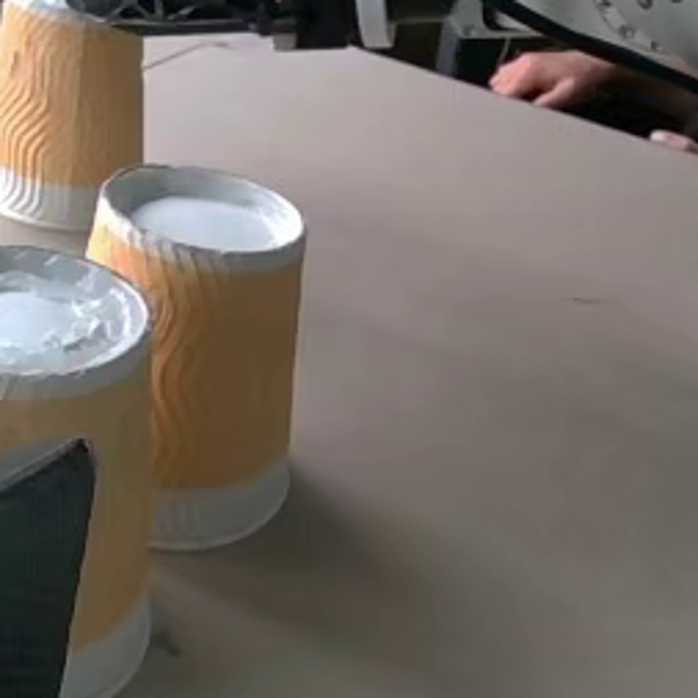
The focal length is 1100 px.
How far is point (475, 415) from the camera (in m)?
0.378
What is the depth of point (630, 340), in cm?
45.9
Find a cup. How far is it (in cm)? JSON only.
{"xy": [205, 241], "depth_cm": 26.6}
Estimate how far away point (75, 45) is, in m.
0.383
